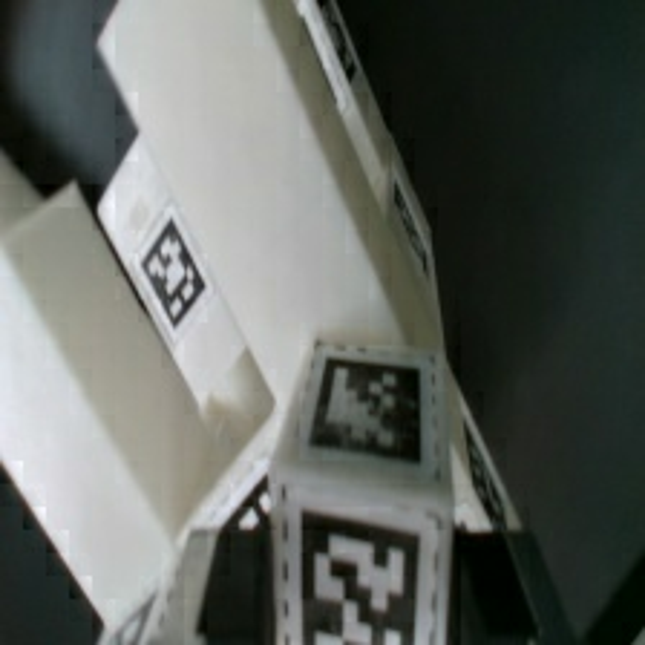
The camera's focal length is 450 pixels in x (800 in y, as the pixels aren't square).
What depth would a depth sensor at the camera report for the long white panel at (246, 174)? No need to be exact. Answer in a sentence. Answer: The scene depth at the long white panel at (246, 174) is 104 mm.
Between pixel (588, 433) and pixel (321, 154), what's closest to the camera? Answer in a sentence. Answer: Measured from the camera, the closer of pixel (588, 433) and pixel (321, 154) is pixel (321, 154).
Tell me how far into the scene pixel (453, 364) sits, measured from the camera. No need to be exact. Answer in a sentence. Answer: In this image, the depth of pixel (453, 364) is roughly 211 mm.
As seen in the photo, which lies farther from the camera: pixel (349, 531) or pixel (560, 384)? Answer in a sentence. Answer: When pixel (349, 531) and pixel (560, 384) are compared by camera distance, the farther is pixel (560, 384).
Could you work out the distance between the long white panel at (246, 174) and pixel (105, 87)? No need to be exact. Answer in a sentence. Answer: The direct distance between the long white panel at (246, 174) and pixel (105, 87) works out to 131 mm.
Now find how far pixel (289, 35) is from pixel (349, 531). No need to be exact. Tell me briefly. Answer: The distance from pixel (349, 531) to pixel (289, 35) is 67 mm.
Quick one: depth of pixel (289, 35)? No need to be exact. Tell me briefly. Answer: Pixel (289, 35) is at a depth of 107 mm.
